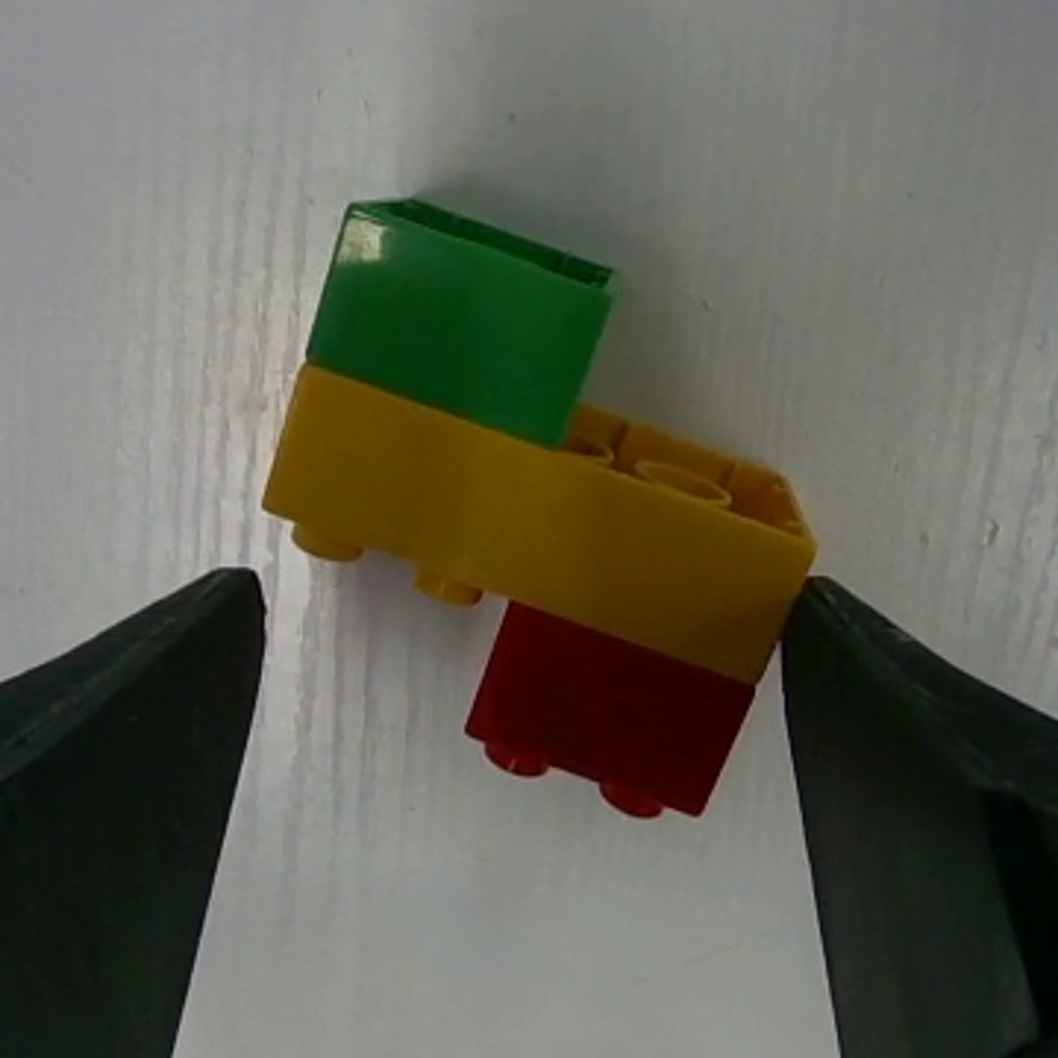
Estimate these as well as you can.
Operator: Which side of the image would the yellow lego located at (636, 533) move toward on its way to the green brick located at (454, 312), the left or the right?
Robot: left
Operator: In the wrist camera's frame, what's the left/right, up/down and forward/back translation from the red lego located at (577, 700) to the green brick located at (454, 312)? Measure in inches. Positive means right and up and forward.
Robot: -1, 2, 0
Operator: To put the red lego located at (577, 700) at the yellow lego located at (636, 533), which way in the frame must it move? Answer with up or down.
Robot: up
